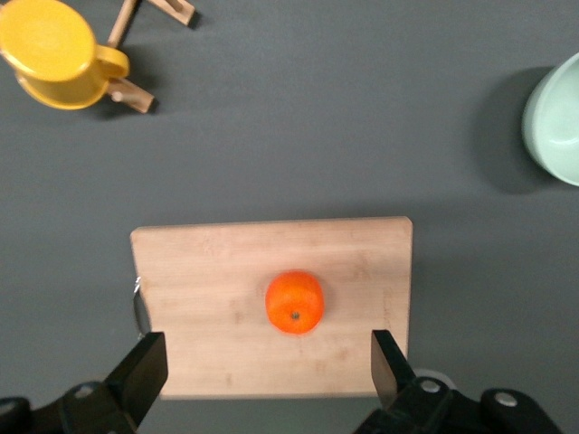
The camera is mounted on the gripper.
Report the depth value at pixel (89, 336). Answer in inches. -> From where the picture was taken, pixel (89, 336) is about 18.5 inches away.
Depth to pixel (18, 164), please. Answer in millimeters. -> The camera is separated from pixel (18, 164) by 410 millimeters.
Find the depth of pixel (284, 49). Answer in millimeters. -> Pixel (284, 49) has a depth from the camera of 369 millimeters.
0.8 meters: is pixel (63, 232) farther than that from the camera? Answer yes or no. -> No
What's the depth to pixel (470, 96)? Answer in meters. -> Pixel (470, 96) lies at roughly 0.375 meters from the camera.
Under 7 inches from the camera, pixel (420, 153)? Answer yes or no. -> No
